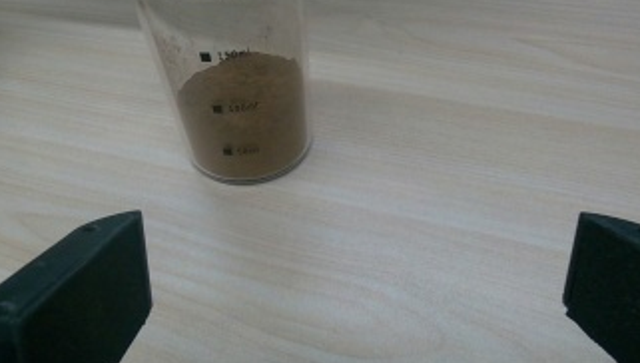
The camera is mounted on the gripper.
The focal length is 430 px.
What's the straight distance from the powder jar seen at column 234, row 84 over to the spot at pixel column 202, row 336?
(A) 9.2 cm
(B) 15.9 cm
A
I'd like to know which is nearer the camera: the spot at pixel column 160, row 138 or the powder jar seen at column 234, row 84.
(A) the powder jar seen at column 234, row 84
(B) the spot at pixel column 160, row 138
A
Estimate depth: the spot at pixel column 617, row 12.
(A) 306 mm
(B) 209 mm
A
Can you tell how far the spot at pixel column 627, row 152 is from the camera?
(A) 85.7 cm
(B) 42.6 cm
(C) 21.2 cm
C
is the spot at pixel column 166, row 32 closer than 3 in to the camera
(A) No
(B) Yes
A
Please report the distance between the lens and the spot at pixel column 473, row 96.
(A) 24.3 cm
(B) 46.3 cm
A
